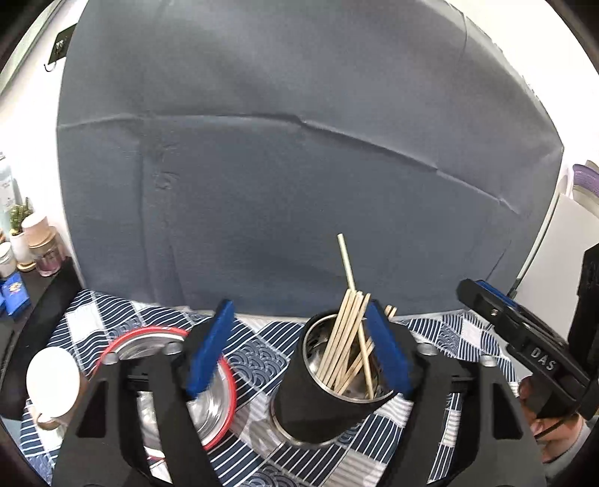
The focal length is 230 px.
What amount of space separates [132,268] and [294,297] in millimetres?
275

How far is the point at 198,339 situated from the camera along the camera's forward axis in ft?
0.30

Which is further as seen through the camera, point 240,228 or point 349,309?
point 240,228

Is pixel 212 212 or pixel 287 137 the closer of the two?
pixel 287 137

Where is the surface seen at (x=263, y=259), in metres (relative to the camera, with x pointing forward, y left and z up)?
(0.323, 0.049, -0.021)

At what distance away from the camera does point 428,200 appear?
1.009 ft

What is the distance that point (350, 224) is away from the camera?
0.31 meters

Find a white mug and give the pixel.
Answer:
[51,378]

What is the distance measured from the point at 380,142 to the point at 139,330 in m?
0.40

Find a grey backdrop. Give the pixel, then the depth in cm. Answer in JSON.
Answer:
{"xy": [300, 168], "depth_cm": 26.2}

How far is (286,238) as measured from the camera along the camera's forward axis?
0.31m

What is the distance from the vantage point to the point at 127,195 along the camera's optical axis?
0.24 metres

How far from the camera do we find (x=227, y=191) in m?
0.26

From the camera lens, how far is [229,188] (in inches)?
10.35

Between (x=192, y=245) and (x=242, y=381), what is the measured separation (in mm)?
205

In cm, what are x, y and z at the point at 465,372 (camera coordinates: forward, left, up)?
(6.9, -7.3, -5.6)

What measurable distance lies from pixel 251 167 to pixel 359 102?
151mm

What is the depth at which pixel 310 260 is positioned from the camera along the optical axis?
0.34 metres

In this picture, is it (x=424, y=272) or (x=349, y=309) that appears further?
(x=424, y=272)
